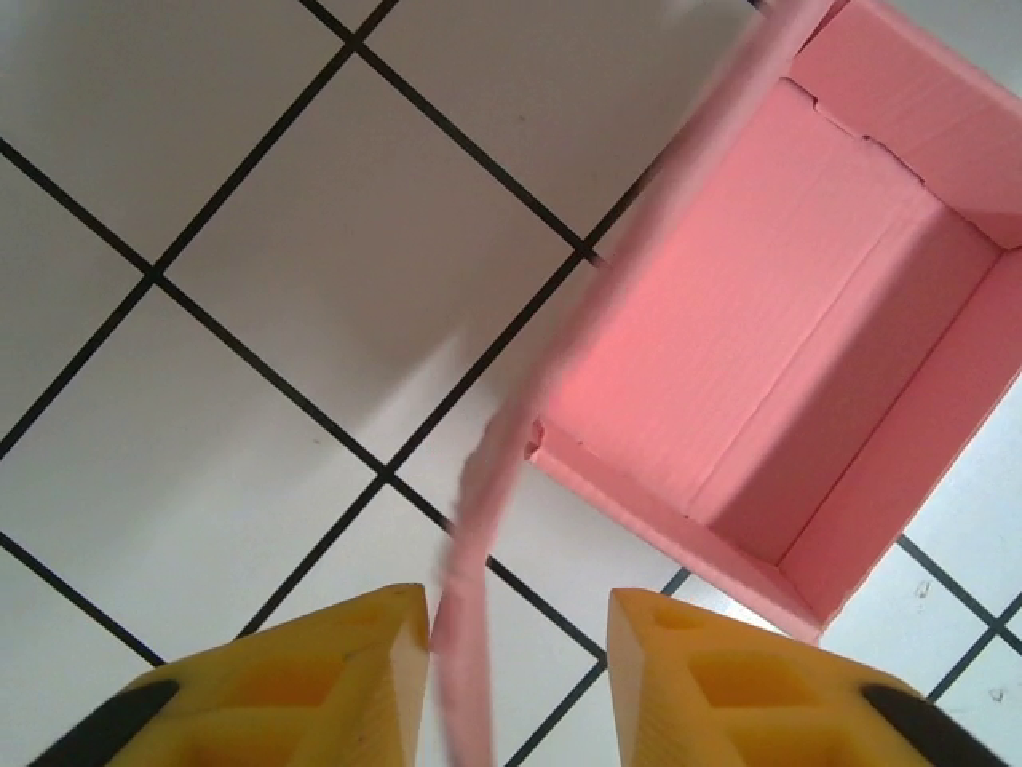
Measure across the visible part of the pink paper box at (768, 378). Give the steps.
True size ≈ 15.9 cm
Edge pixels: (648, 541), (989, 80)
Size in pixels = sqrt((989 - 648)^2 + (541 - 80)^2) = 573 px
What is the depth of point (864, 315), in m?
0.22
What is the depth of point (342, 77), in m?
0.20
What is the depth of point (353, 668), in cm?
6.8
